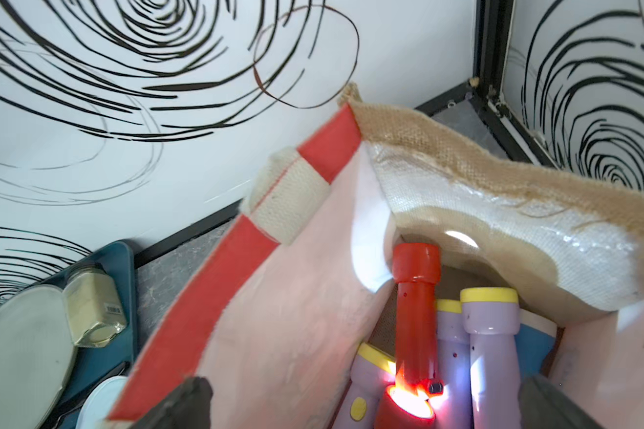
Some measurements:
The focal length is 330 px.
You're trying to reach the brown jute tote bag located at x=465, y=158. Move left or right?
right
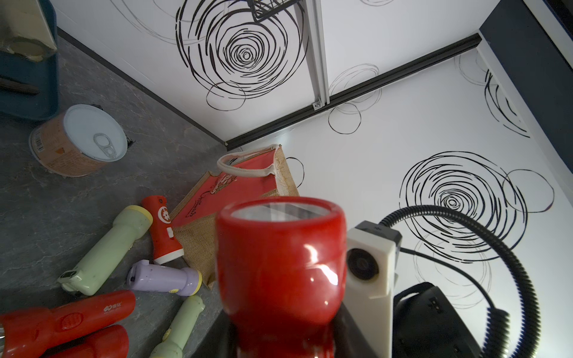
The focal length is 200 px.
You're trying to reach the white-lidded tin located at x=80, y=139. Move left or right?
left
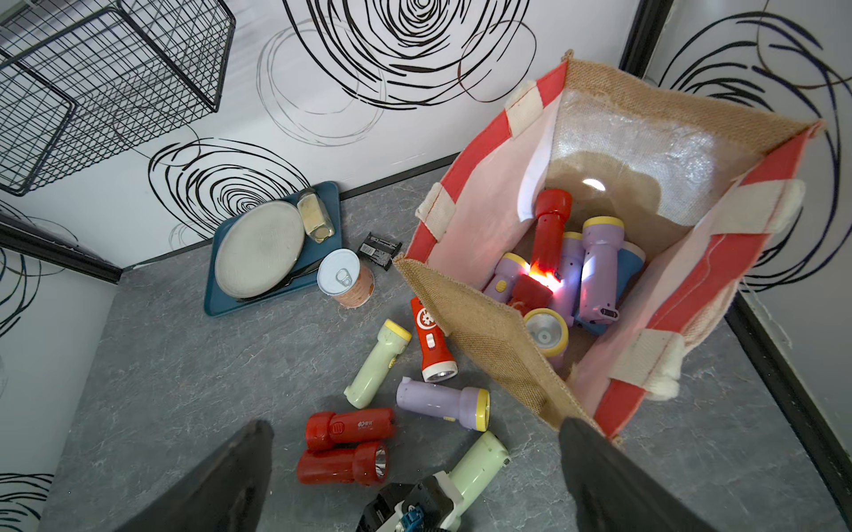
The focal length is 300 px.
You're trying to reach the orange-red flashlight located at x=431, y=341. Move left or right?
right
